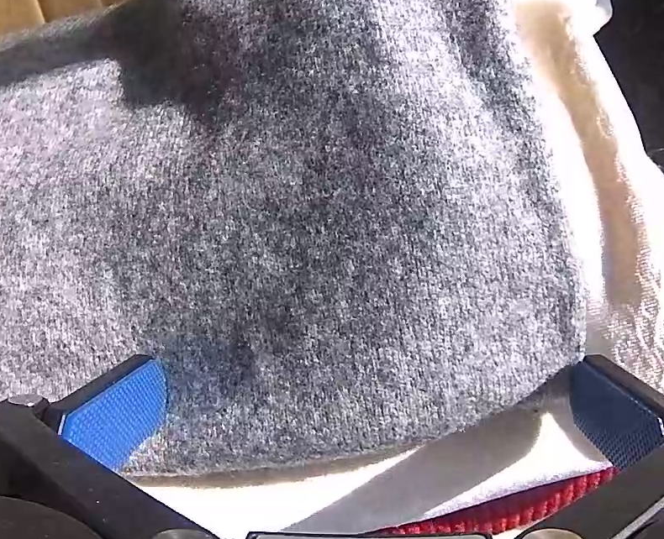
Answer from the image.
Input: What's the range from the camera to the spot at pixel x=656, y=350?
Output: 0.115 m
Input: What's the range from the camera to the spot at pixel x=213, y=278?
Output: 0.130 m
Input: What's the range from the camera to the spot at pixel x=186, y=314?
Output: 0.130 m
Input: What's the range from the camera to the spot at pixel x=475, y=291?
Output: 0.116 m
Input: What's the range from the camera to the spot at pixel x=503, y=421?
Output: 0.133 m
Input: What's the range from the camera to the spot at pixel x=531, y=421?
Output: 0.133 m
